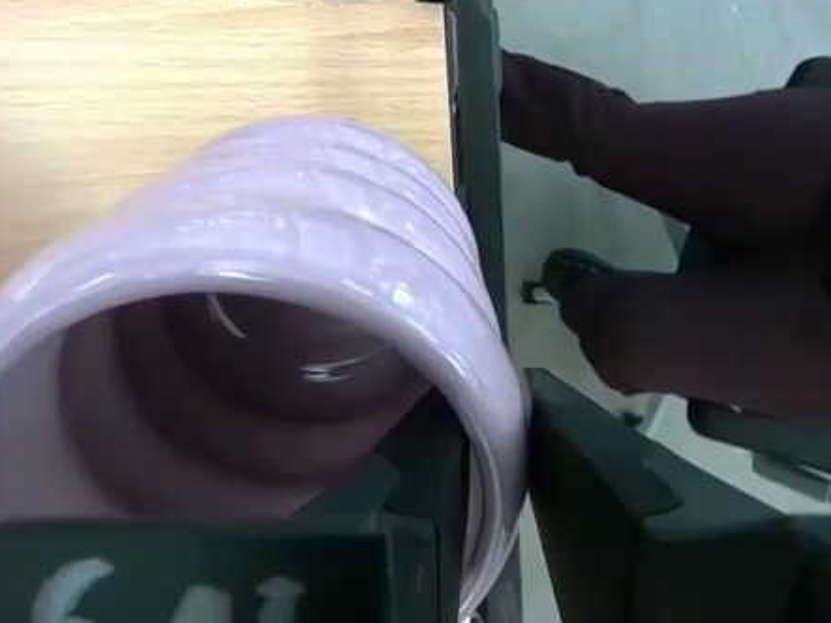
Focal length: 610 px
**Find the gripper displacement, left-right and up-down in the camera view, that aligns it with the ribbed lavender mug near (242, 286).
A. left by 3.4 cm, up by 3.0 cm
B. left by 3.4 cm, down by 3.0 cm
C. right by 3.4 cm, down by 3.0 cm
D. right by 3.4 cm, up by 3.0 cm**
A

